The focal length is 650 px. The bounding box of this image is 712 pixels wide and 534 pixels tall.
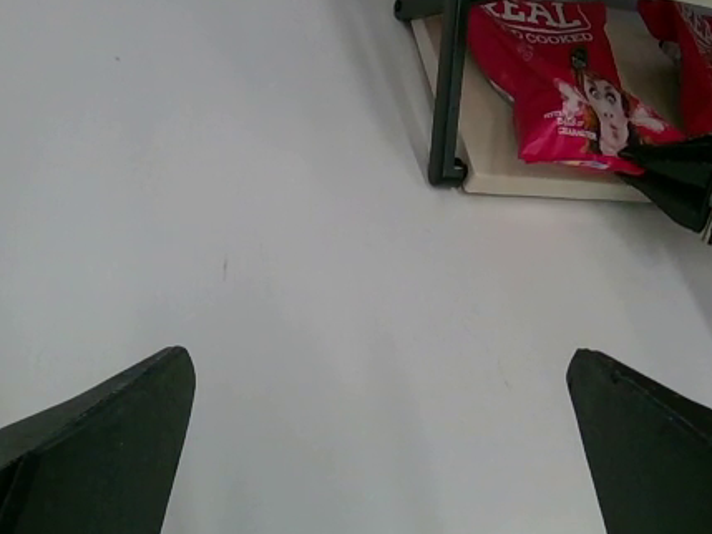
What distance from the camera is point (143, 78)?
0.526 meters

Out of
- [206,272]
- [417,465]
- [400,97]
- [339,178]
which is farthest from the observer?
[400,97]

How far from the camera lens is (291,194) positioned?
50.5cm

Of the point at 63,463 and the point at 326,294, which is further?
the point at 326,294

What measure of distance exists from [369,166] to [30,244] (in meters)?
0.259

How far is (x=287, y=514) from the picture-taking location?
37.8 cm

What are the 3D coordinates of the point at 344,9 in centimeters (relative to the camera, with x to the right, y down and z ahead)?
(-1.1, -25.6, 64.9)

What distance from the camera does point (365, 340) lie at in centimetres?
45.5

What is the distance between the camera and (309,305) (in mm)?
457

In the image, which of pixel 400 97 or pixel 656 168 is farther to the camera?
pixel 400 97

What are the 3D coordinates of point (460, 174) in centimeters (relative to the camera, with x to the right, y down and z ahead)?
(8.8, -7.7, 54.1)

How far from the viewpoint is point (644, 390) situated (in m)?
0.110

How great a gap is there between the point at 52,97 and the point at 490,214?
355 millimetres

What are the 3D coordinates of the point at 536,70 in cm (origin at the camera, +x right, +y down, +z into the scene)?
(15.4, -16.7, 54.6)

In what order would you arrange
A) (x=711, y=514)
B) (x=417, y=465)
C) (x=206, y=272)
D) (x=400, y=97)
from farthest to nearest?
(x=400, y=97), (x=206, y=272), (x=417, y=465), (x=711, y=514)

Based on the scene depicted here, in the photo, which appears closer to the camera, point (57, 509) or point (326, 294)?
point (57, 509)

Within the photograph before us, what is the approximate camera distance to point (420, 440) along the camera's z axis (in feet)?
1.395

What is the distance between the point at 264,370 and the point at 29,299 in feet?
0.490

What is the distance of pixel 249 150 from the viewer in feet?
1.698

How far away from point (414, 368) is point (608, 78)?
0.343 metres

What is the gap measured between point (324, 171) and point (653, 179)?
282 millimetres

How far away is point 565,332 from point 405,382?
15.0cm

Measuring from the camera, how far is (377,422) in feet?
1.390
